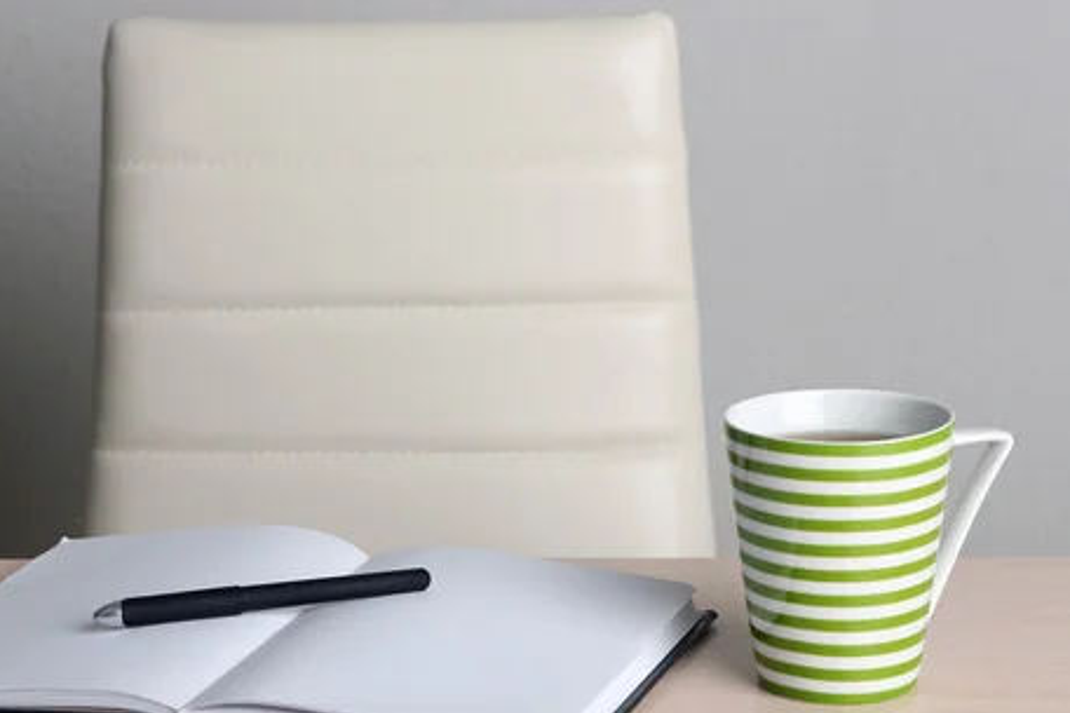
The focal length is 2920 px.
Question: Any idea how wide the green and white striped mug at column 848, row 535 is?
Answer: 0.087 meters

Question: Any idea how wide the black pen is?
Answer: 0.010 meters

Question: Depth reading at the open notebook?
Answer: 1.133 meters

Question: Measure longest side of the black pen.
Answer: 0.138 meters

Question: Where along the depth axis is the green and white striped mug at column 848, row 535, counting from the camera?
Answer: 1.127 meters

